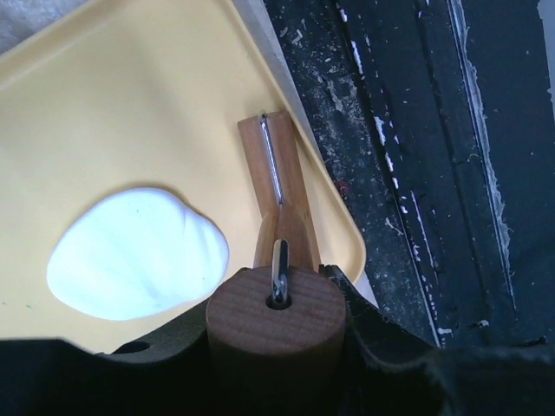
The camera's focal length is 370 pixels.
* **the black frame rail @ [424, 172] or the small rolling pin @ [281, 185] in front:** the small rolling pin
* **pixel [32, 296] camera distance:** 10.3 inches
* **the yellow tray @ [42, 147] range from camera:** 9.0 inches
* **point-to-point distance the dough @ [142, 254]–the small rolling pin @ [281, 185]:** 4.3 inches
* **nearer the camera, pixel [395, 386] or pixel [436, 96]:** pixel [395, 386]
* **the dough @ [142, 254]/pixel [98, 45] farther from lens:** the dough @ [142, 254]
